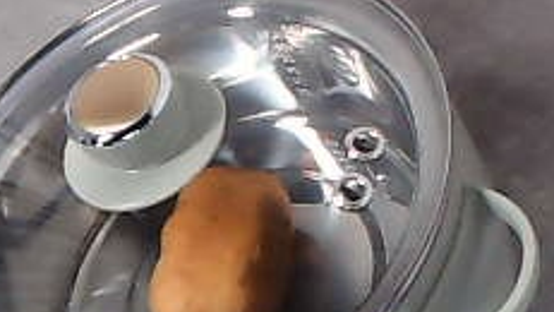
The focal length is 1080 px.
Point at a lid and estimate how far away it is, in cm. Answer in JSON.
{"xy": [286, 73], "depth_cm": 52.8}
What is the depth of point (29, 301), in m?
0.507
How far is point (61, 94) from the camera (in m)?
0.514
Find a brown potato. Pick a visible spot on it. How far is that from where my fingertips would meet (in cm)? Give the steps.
Where the fingertips would meet: at (313, 277), depth ≈ 13.4 cm
Brown potato: at (224, 270), depth ≈ 46.3 cm
Ahead = object depth - fingertip depth = 46.3 - 13.4 = 32.9 cm
Right of the fingertips ≈ -3.9 cm
Down from the fingertips ≈ 6.1 cm
Total distance = √(ahead² + right² + down²) = √(32.9² + (-3.9)² + 6.1²) = 33.7 cm
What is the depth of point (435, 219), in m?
0.402
